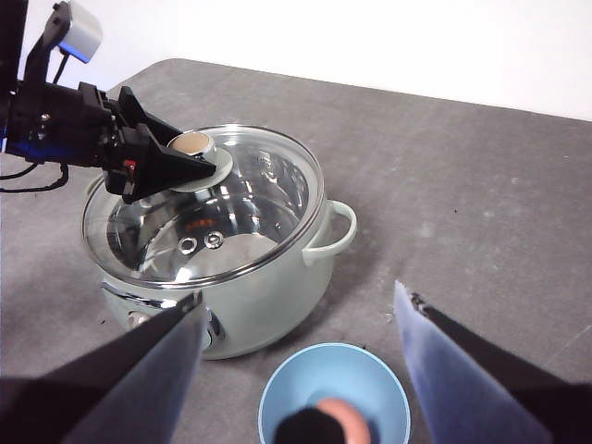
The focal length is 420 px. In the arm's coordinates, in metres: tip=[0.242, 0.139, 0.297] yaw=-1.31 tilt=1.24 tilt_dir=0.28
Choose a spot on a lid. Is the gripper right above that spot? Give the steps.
Lid: at (188, 236)
Going straight down, the gripper lands: below the image
Gap right in the image ≈ -0.154 m
Gap up in the image ≈ 0.294 m
Image right, in the arm's axes = (cos(yaw), sin(yaw)) = (cos(-1.31), sin(-1.31)) = (0.258, -0.966)
Image up, in the arm's axes = (-sin(yaw), cos(yaw)) = (0.966, 0.258)
Move = gap right * image right + gap up * image up = -0.154 * (0.258, -0.966) + 0.294 * (0.966, 0.258) = (0.244, 0.225) m
Goal = tip + move = (0.242, 0.139) + (0.244, 0.225) = (0.486, 0.364) m
Length of the move = sqrt(0.244^2 + 0.225^2) = 0.332 m
Lined up (within 0.02 m)? 0.332 >= 0.02, so no
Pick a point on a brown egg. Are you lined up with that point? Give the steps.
Brown egg: at (336, 411)
Going straight down, the gripper lands: below the image
Gap right in the image ≈ 0.015 m
Gap up in the image ≈ 0.079 m
Image right, in the arm's axes = (cos(yaw), sin(yaw)) = (cos(-1.31), sin(-1.31)) = (0.258, -0.966)
Image up, in the arm's axes = (-sin(yaw), cos(yaw)) = (0.966, 0.258)
Move = gap right * image right + gap up * image up = 0.015 * (0.258, -0.966) + 0.079 * (0.966, 0.258) = (0.080, 0.006) m
Goal = tip + move = (0.242, 0.139) + (0.080, 0.006) = (0.322, 0.145) m
Length of the move = sqrt(0.080^2 + 0.006^2) = 0.080 m
Lined up (within 0.02 m)? 0.080 >= 0.02, so no
